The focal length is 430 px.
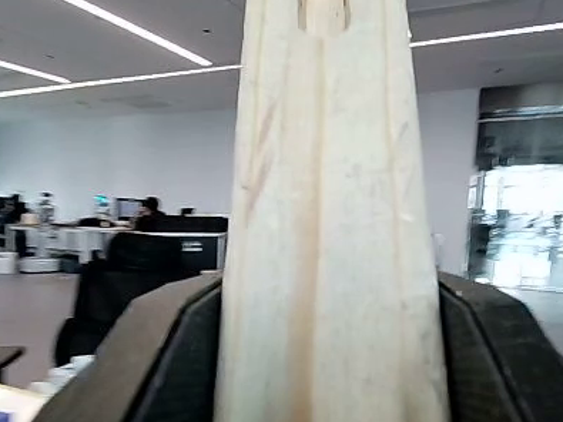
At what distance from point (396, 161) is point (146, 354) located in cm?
5.7

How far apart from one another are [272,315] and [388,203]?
1.21 inches

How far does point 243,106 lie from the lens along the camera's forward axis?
9.7cm

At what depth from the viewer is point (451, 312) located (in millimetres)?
69

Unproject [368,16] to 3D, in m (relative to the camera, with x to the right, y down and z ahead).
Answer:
(0.020, -0.045, 0.103)

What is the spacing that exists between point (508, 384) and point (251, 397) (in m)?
0.040

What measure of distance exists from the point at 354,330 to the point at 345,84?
5.3cm

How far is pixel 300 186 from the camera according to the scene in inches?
3.38

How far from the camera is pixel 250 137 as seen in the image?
0.092m

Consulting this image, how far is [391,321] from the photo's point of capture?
0.072 metres

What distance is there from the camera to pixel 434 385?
0.067m

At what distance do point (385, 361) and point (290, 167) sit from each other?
0.137ft

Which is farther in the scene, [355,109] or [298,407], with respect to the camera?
[355,109]

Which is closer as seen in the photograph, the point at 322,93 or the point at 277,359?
the point at 277,359

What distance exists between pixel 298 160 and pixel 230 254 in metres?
0.023

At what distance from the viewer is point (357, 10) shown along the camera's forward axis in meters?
0.104

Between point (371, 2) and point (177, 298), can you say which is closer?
point (177, 298)

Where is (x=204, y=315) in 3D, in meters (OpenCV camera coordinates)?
(-0.013, 0.018, 0.073)

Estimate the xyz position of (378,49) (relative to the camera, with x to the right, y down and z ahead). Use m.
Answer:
(0.022, -0.036, 0.098)

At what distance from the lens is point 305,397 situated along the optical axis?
69mm

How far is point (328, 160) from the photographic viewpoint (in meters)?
0.088
